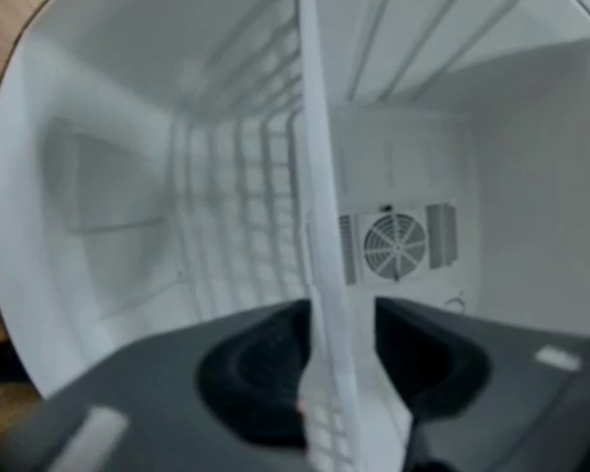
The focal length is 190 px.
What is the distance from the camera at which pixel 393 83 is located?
13.5cm

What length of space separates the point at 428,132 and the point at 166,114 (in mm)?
303

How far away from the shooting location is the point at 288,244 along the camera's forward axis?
22.8 cm

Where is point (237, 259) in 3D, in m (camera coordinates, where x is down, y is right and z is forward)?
(0.028, -0.067, 0.235)

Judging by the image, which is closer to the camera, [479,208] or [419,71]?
[419,71]

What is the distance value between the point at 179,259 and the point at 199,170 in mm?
104

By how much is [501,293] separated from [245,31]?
37.0cm

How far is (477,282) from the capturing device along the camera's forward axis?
0.675 ft

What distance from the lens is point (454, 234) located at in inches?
8.05

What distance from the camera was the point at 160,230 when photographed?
7.44 inches

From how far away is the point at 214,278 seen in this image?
24.0 cm

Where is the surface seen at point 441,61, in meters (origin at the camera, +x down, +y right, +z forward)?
(-0.142, 0.114, 0.091)

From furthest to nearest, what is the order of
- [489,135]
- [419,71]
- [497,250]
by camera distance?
1. [497,250]
2. [489,135]
3. [419,71]

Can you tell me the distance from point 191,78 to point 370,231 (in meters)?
0.230

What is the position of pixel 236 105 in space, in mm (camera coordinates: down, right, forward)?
(-130, -66, 176)

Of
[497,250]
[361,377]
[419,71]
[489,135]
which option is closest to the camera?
[419,71]

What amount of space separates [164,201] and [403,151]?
27.4cm

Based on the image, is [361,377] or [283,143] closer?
[283,143]

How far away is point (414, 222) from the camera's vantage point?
207mm

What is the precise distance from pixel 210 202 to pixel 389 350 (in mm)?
223

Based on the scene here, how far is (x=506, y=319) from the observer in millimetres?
154

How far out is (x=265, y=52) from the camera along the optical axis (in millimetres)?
105

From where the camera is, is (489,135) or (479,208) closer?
(489,135)
